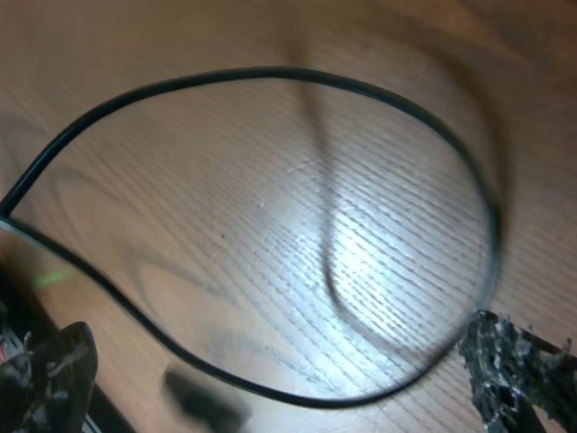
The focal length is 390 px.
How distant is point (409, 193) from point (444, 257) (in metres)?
0.032

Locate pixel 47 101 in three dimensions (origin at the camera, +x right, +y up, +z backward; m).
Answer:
(-0.197, 0.094, -0.307)

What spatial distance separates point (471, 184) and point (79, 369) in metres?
0.152

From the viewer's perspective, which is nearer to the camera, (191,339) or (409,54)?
(409,54)

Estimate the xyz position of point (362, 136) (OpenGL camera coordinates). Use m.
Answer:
(0.034, 0.037, -0.181)

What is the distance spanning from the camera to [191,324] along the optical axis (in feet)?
0.887

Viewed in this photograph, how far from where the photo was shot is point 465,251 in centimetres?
16.9

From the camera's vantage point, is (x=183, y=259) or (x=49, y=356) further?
(x=183, y=259)

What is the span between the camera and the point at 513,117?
15.0 cm

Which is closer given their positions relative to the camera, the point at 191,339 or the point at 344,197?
the point at 344,197

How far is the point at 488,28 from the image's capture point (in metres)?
0.148

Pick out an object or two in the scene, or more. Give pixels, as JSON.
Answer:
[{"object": "black cable", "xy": [248, 73]}]

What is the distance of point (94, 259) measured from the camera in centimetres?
31.8

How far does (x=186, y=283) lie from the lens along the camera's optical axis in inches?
10.42

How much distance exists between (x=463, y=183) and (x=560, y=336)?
0.231ft

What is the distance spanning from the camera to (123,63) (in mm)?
252

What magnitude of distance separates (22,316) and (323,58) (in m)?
0.405

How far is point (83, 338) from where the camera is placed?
0.292 ft
